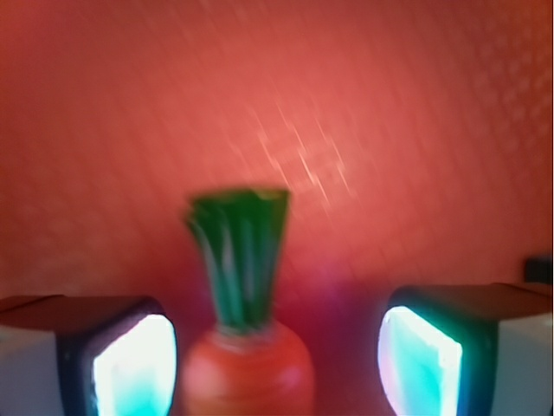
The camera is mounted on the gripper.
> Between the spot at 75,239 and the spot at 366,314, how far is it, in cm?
Approximately 10 centimetres
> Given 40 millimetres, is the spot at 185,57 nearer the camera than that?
No
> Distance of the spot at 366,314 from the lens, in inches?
Approximately 4 inches
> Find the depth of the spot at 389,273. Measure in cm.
Approximately 10 centimetres
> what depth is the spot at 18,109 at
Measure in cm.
Approximately 9 centimetres
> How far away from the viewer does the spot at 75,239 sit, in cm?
Approximately 9 centimetres
